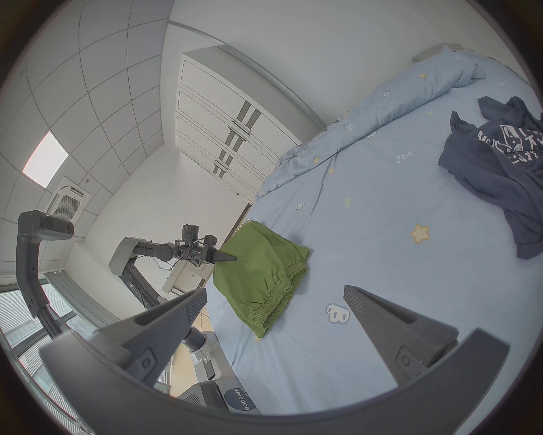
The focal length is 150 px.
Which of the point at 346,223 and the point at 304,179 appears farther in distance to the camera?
the point at 304,179

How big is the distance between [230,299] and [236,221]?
3495mm

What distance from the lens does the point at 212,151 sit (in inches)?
73.17

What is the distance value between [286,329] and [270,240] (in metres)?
0.24

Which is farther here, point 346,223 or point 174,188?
point 174,188

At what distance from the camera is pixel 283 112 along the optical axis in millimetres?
1209

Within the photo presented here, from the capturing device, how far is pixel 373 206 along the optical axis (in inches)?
11.91

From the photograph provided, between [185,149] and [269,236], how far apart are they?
96.12 inches

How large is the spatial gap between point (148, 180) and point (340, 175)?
403.1cm

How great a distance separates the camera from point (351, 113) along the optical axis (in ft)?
1.86

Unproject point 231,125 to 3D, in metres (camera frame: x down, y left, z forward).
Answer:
(-0.983, 0.418, 1.378)

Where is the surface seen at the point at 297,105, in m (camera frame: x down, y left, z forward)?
(-1.229, -0.293, 1.355)

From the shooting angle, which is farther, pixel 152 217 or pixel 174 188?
pixel 174 188

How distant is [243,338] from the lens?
0.36 m

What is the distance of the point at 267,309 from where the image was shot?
0.32 m

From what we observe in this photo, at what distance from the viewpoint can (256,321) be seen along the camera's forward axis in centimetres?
30.3

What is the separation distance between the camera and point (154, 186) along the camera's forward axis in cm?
289.8

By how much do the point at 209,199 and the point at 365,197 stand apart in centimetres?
365.5

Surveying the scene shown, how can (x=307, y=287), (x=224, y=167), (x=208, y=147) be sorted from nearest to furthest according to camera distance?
1. (x=307, y=287)
2. (x=208, y=147)
3. (x=224, y=167)

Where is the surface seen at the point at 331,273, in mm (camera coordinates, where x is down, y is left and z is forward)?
(121, -131, 295)

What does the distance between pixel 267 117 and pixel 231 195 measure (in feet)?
9.33

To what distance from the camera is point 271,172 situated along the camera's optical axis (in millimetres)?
1748

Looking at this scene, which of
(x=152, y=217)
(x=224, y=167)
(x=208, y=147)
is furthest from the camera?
(x=152, y=217)
